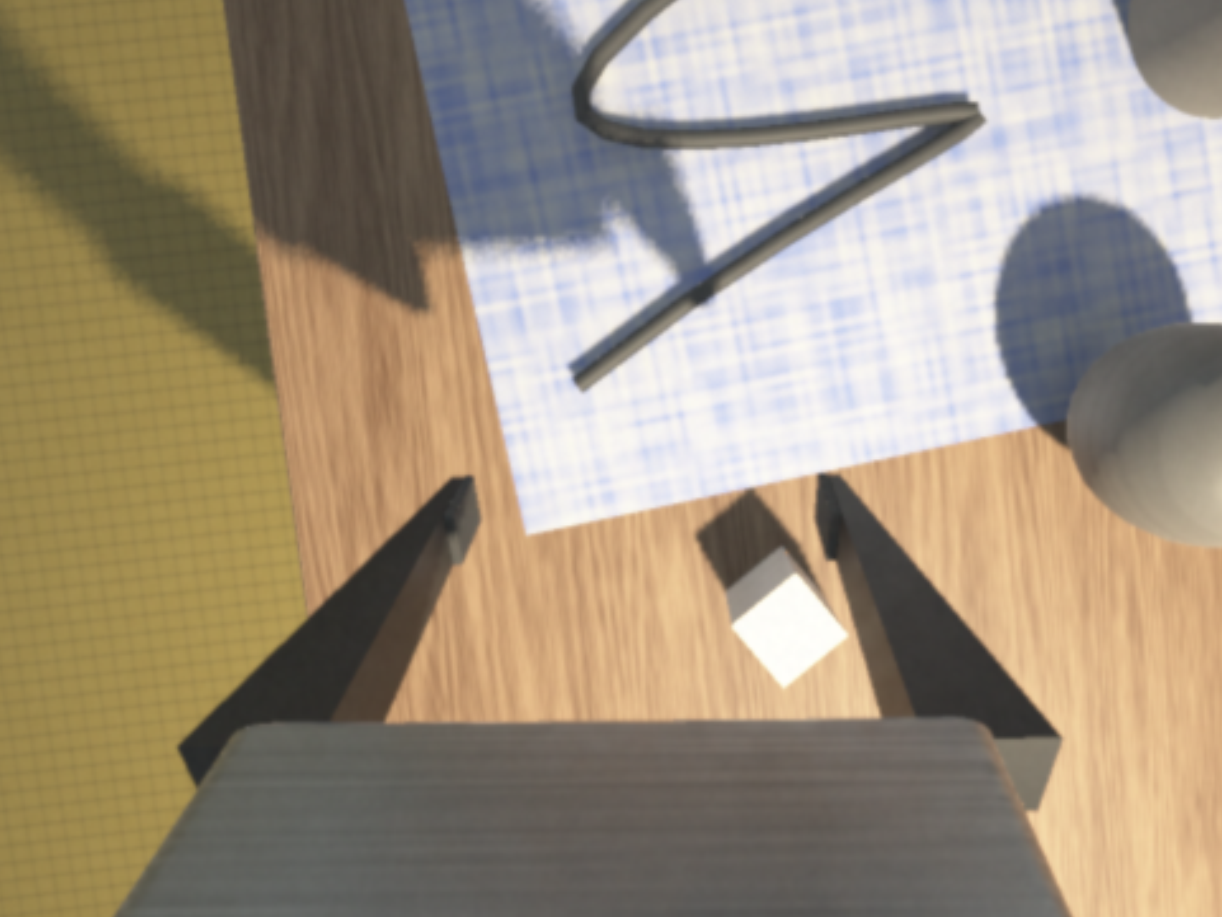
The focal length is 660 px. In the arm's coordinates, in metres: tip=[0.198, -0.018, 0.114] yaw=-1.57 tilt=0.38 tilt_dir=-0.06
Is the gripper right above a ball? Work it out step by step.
Ball: pixel (1208, 435)
Going straight down, the gripper lands at: (652, 449)
Offset right in the image ≈ 0.145 m
Offset up in the image ≈ 0.014 m
Image right, in the arm's axes = (cos(yaw), sin(yaw)) = (cos(-1.57), sin(-1.57)) = (0.001, -1.000)
Image up, in the arm's axes = (-sin(yaw), cos(yaw)) = (1.000, 0.001)
Move = offset right * image right + offset up * image up = 0.145 * (0.001, -1.000) + 0.014 * (1.000, 0.001) = (0.014, -0.145) m
Goal = tip + move = (0.198, -0.018) + (0.014, -0.145) = (0.212, -0.163) m
Distance to move = sqrt(0.014^2 + (-0.145)^2) = 0.146 m
Lined up (within 0.02 m)? 0.146 >= 0.02, so no
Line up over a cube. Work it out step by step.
Cube: pixel (783, 615)
Going straight down, the gripper lands at: (652, 449)
Offset right in the image ≈ 0.041 m
Offset up in the image ≈ -0.048 m
Image right, in the arm's axes = (cos(yaw), sin(yaw)) = (cos(-1.57), sin(-1.57)) = (0.001, -1.000)
Image up, in the arm's axes = (-sin(yaw), cos(yaw)) = (1.000, 0.001)
Move = offset right * image right + offset up * image up = 0.041 * (0.001, -1.000) + (-0.048) * (1.000, 0.001) = (-0.048, -0.041) m
Goal = tip + move = (0.198, -0.018) + (-0.048, -0.041) = (0.150, -0.059) m
Distance to move = sqrt((-0.048)^2 + (-0.041)^2) = 0.063 m
Already lined up (within 0.02 m)? 0.063 >= 0.02, so no
